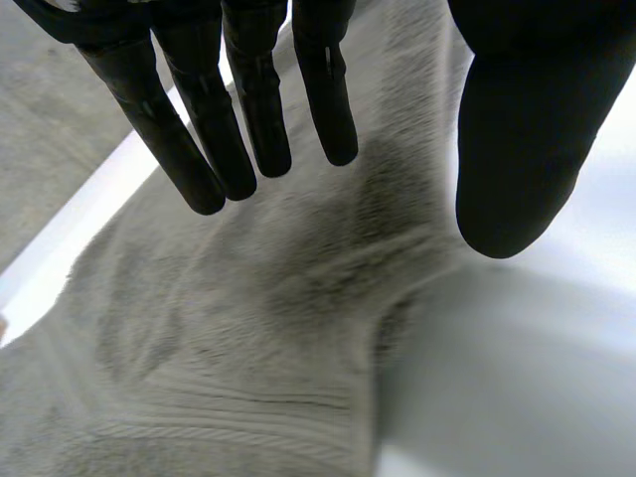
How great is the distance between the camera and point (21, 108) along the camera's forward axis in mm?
568

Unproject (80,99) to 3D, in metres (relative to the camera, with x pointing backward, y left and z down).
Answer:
(-0.618, 0.380, -0.227)

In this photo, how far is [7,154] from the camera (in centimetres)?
56.5

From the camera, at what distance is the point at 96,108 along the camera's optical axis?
25.03 inches

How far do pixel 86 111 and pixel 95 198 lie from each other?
0.17 meters

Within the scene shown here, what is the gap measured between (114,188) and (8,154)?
0.581 ft

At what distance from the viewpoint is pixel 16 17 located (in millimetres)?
544

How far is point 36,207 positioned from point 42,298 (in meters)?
0.27

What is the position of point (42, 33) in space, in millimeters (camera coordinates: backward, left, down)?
(-567, 406, -306)

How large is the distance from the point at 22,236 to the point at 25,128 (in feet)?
0.53

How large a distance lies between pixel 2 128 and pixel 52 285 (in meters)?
0.30

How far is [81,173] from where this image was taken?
2.088ft

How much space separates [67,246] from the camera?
48.8 cm

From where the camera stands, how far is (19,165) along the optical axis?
57.7cm

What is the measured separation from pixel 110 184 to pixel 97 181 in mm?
61

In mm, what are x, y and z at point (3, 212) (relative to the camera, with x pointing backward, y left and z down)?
(-571, 466, -44)

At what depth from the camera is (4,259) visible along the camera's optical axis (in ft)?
1.91

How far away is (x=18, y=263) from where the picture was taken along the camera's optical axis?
56.1 centimetres
